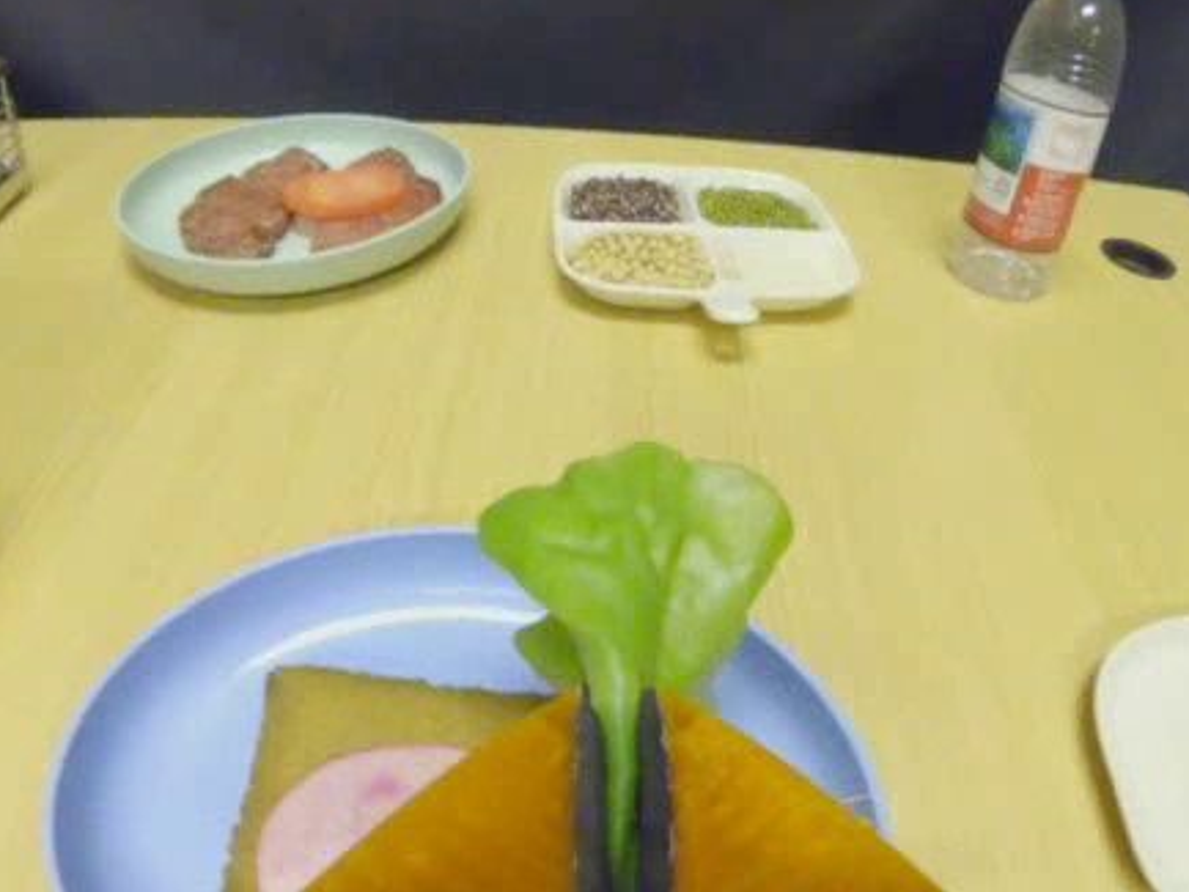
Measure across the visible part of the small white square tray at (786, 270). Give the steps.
Real size ≈ 16.6 cm
Edge pixels: (553, 232), (851, 254)
Size in pixels = √((851 - 553)² + (254 - 232)²) = 299 px
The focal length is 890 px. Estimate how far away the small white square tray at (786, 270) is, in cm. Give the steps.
Distance = focal length × real size / size in pixels = 890 × 16.6 / 299 = 49.4 cm
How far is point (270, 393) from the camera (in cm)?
34.8
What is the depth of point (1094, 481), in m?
0.34
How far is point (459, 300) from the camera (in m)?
0.43
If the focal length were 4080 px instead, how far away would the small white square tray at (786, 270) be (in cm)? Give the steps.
Distance = focal length × real size / size in pixels = 4080 × 16.6 / 299 = 226.5 cm
